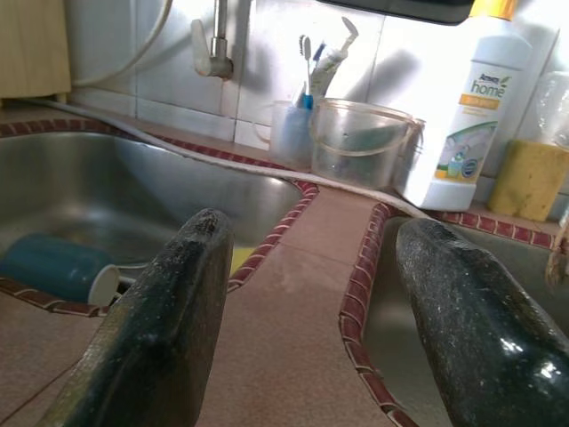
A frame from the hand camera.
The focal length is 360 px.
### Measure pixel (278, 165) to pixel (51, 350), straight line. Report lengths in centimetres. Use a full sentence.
The actual distance between pixel (278, 165) and pixel (51, 350) is close to 36.8 cm.

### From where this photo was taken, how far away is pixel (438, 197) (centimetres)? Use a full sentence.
The camera is separated from pixel (438, 197) by 42.2 cm.

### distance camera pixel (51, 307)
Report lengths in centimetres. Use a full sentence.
In camera coordinates, pixel (51, 307) has a depth of 19.2 cm.

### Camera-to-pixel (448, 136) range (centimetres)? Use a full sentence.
Pixel (448, 136) is at a depth of 39.4 cm.

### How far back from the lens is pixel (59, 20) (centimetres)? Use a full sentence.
From where the picture was taken, pixel (59, 20) is about 57.5 cm away.

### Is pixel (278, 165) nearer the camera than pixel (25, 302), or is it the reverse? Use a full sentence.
Between pixel (278, 165) and pixel (25, 302), the one that comes first in depth is pixel (25, 302).

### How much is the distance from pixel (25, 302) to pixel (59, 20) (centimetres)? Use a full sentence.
A straight line from pixel (25, 302) to pixel (59, 20) would be 57.1 cm long.

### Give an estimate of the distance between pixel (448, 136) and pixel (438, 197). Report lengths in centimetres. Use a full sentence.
Pixel (448, 136) and pixel (438, 197) sit about 7.3 cm from each other.

